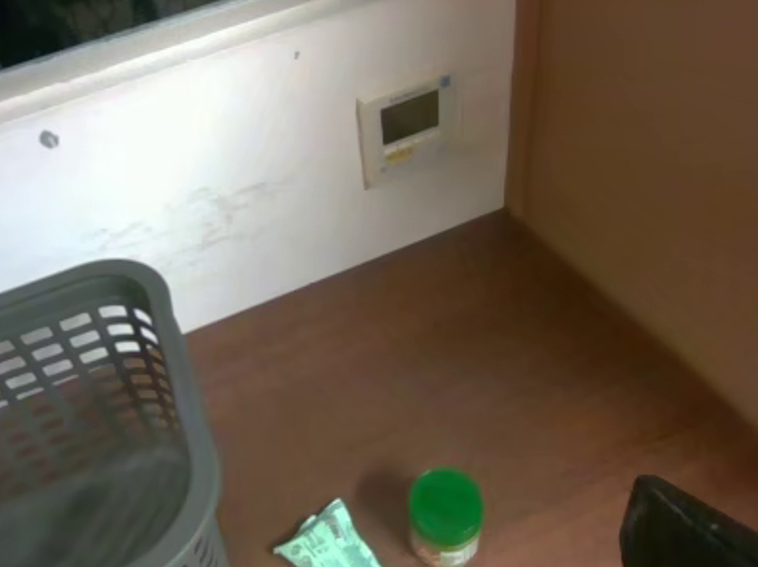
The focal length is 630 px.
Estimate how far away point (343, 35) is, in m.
0.681
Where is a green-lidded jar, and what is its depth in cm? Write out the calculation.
Pixel: (445, 502)
Opposite edges: (410, 518), (481, 518)
Apparent size = 481 - 410 = 71 px
Actual size ≈ 6.1 cm
Distance = focal length × actual size / apparent size = 630 × 6.1 / 71 = 54.1 cm
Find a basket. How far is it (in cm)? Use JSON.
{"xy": [29, 398], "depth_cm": 61.5}
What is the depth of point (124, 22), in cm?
64.0
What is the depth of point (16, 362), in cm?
58.8
